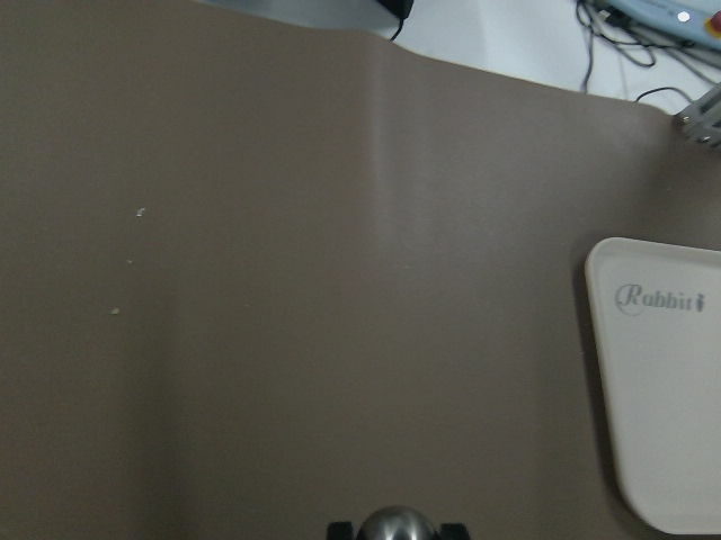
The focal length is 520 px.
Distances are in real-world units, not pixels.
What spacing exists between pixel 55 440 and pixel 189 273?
0.121 metres

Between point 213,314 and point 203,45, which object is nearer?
point 213,314

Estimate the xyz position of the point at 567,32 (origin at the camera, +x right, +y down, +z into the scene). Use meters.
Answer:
(0.249, -0.292, 0.633)

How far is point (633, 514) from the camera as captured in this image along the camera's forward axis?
349 mm

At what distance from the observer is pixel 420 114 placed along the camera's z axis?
0.415 meters

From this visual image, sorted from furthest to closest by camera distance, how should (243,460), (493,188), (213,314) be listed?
(493,188) > (213,314) > (243,460)

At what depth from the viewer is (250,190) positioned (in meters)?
0.365

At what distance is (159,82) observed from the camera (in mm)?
378

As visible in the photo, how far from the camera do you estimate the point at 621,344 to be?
38.7 cm

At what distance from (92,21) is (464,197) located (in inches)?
11.97

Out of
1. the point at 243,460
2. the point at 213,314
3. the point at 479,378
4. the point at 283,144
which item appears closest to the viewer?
the point at 243,460

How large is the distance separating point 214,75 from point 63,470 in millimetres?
281

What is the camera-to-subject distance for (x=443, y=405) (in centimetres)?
34.6

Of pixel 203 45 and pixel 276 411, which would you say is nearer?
pixel 276 411

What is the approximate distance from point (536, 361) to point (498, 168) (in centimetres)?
15.3

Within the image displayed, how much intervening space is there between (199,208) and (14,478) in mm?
189

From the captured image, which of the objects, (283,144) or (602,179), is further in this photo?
(602,179)

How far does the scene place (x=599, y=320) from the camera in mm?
390

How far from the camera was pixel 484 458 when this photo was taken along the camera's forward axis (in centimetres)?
34.1

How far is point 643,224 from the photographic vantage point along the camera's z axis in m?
0.426

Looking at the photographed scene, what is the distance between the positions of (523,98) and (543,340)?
0.677 ft

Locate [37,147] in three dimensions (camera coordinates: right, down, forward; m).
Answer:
(-0.213, -0.083, 0.345)

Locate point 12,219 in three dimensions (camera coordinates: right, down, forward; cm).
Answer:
(-21.8, -3.3, 32.7)
